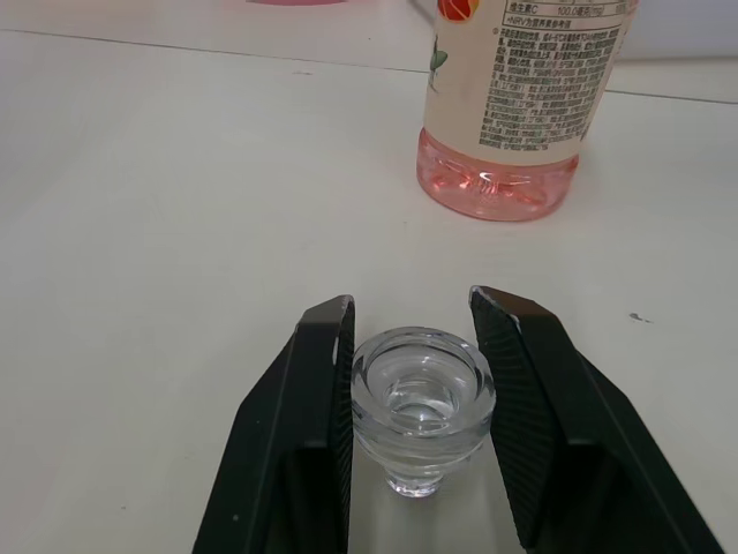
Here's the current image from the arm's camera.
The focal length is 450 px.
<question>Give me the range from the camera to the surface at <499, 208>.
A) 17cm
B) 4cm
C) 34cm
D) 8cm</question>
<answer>A</answer>
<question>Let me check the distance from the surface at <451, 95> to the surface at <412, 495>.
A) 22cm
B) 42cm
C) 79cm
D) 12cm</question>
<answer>D</answer>
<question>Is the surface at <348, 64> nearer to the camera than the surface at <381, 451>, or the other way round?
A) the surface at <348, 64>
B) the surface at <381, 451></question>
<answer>B</answer>
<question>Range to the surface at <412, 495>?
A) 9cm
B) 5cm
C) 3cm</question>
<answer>A</answer>
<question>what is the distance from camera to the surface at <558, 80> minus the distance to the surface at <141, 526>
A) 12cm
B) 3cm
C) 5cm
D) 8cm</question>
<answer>C</answer>
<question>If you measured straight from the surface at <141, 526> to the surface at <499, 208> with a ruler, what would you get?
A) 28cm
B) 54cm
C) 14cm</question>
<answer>C</answer>
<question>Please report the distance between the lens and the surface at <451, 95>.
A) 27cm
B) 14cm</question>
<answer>B</answer>
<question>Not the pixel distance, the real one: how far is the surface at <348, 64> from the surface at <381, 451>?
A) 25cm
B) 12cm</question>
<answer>A</answer>
